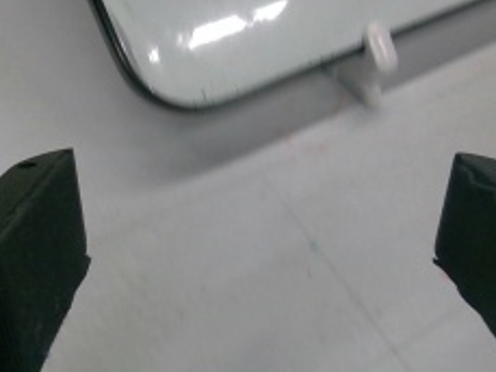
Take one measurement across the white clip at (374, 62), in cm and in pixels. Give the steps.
True span: about 3.0 cm
Edges: (351, 89), (393, 42)
Span in the image = sqrt((393 - 351)^2 + (89 - 42)^2) = 63 px
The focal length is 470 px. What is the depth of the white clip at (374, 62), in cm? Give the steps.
Distance from the camera = focal length * true span / span in the image = 470 * 3.0 / 63 = 22.4 cm
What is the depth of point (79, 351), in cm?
16.5
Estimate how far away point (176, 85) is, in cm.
18.4
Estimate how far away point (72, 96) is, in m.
0.23
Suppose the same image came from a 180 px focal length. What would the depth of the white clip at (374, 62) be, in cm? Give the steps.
Distance from the camera = focal length * true span / span in the image = 180 * 3.0 / 63 = 8.6 cm
